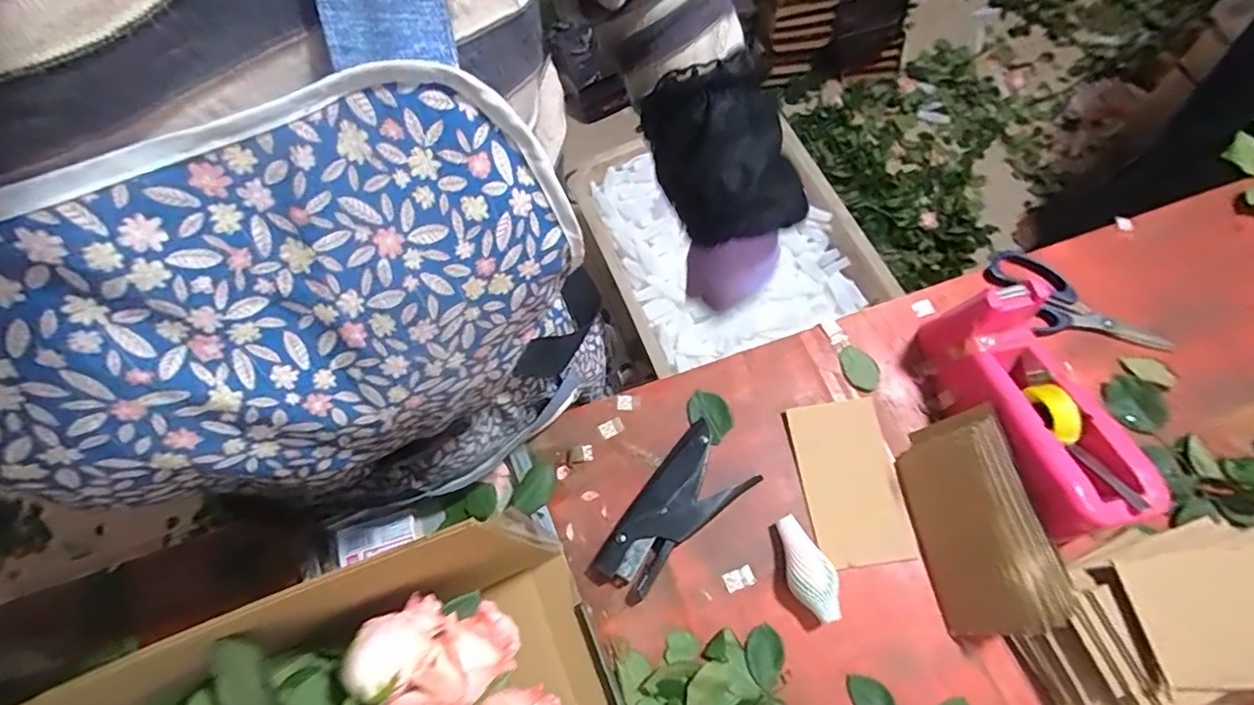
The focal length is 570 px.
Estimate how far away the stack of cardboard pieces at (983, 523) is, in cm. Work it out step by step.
Edge pixels: (936, 422), (1023, 634)
True span ≈ 18.1 cm
Span in pixels = √((1023 - 936)² + (634 - 422)²) = 229 px
Depth = focal length · true span / span in pixels = 570 · 18.1 / 229 = 45.1 cm
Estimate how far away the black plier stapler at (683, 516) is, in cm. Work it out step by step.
Edge pixels: (710, 446), (588, 569)
True span ≈ 14.8 cm
Span in pixels = √((710 - 588)² + (569 - 446)²) = 173 px
Depth = focal length · true span / span in pixels = 570 · 14.8 / 173 = 48.8 cm
